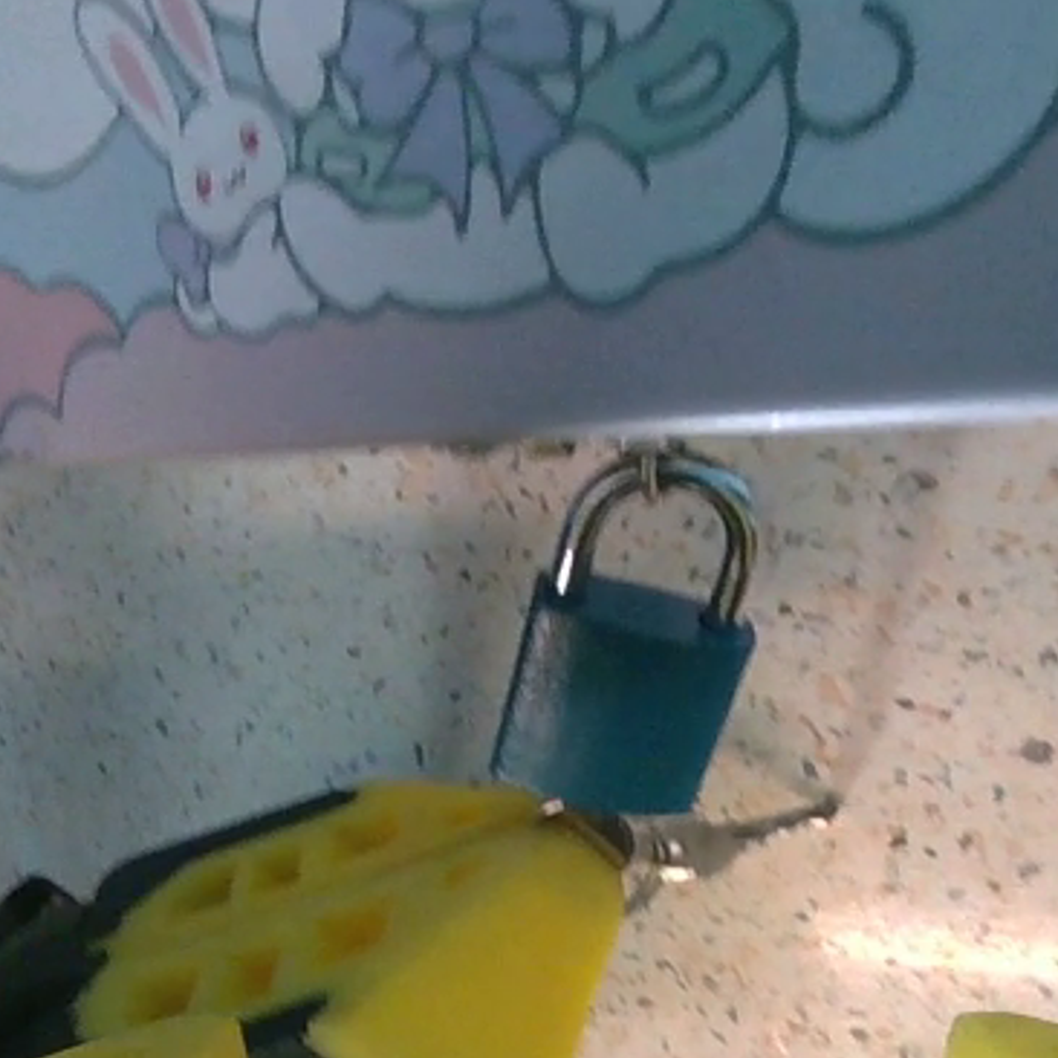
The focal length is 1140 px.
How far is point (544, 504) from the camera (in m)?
0.174
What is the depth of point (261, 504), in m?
0.209
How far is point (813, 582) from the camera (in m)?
0.153
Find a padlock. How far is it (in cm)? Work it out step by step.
Location: (622, 695)
Edge pixels: (532, 591), (744, 667)
Span in pixels = √((744 - 532)² + (667 - 591)²) = 225 px
Actual span ≈ 2.5 cm
Distance = focal length · actual span / span in pixels = 1140 · 2.5 / 225 = 12.7 cm
